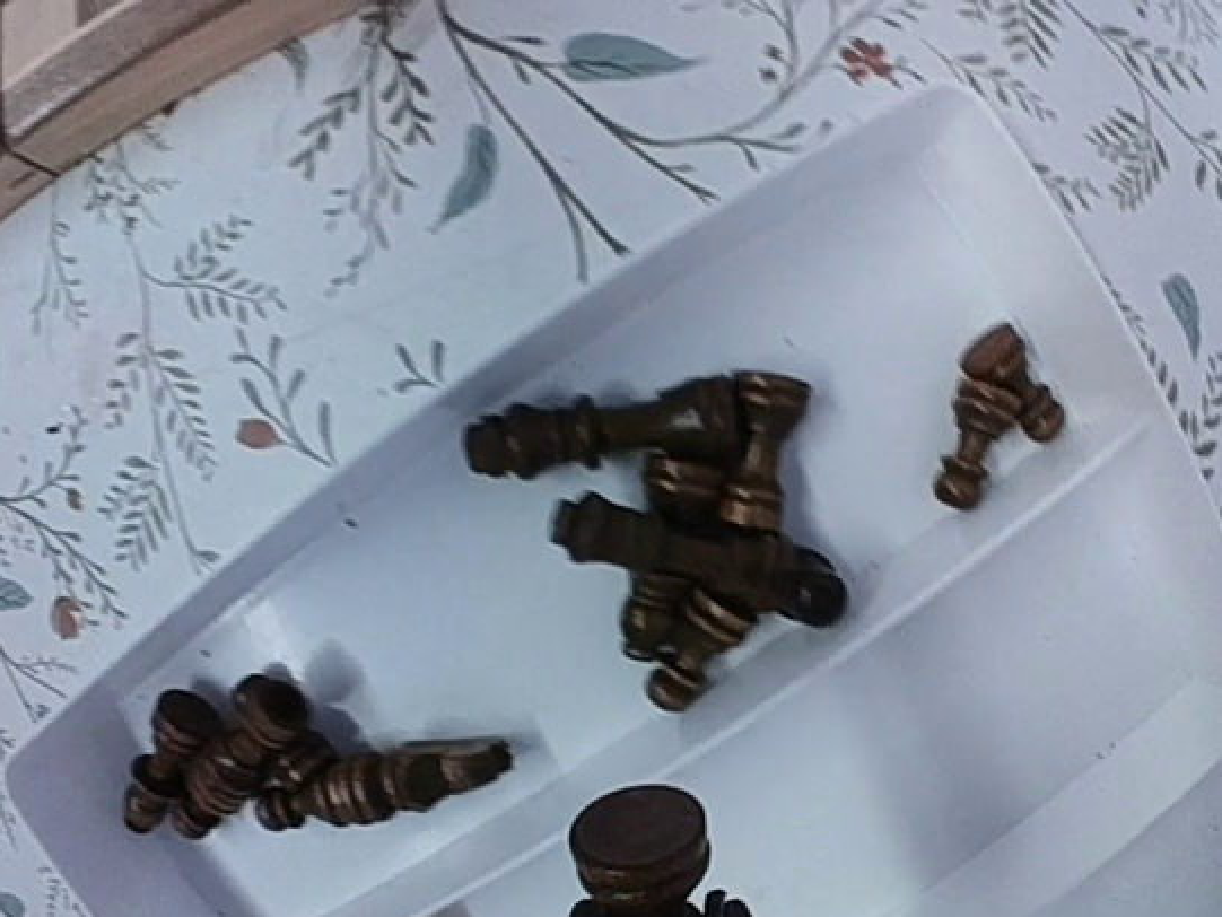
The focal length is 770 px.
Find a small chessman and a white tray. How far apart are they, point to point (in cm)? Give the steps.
Small chessman: pixel (710, 559), depth: about 14.8 cm
White tray: pixel (1013, 834), depth: about 17.1 cm
Offset across the image: about 10.7 cm
Depth offset = 17.1 - 14.8 = 2.3 cm
Total distance = sqrt(offset across the image^2 + depth offset^2) = sqrt(10.7^2 + 2.3^2) = 10.9 cm
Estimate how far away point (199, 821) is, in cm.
15.8
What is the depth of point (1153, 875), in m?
0.175
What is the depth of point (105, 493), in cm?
16.3
